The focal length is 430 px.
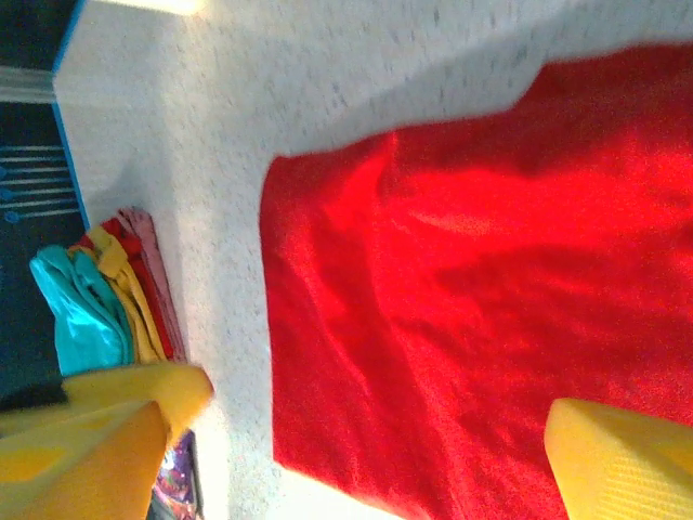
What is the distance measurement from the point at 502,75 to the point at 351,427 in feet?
0.626

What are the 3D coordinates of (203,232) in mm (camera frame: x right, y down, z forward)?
(-137, -30, 401)

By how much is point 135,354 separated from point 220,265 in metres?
0.178

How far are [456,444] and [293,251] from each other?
12.7cm

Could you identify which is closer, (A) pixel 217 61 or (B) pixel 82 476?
(B) pixel 82 476

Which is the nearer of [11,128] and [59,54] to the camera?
[59,54]

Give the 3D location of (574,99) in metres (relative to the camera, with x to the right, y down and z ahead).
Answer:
(0.078, -0.057, 0.144)

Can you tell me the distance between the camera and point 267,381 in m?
0.371

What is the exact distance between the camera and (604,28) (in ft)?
0.492

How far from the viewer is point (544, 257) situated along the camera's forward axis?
149 mm

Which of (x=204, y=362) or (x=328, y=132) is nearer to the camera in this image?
(x=328, y=132)

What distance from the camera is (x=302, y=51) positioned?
0.259 metres

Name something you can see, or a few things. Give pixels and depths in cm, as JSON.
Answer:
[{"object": "red shirt", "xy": [487, 304], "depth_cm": 16.5}]

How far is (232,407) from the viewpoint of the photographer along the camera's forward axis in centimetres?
43.5

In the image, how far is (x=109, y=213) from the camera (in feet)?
1.939

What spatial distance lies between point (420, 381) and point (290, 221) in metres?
0.107

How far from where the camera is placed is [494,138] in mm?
151

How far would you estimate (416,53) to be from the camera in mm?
205
